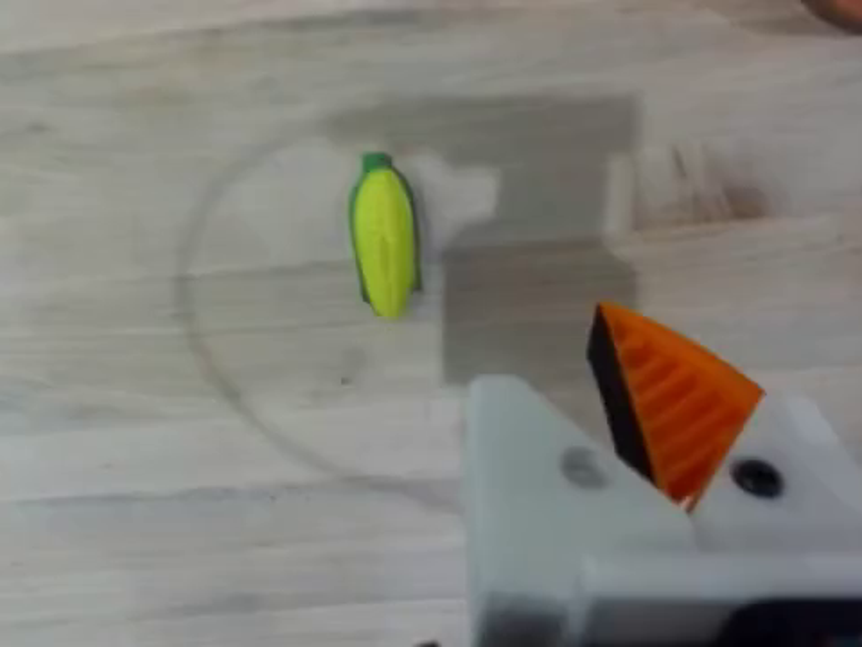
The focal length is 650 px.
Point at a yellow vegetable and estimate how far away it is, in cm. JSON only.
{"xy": [383, 234], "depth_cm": 35.3}
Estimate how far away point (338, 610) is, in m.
0.415
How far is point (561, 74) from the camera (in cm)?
38.4
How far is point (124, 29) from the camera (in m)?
0.408
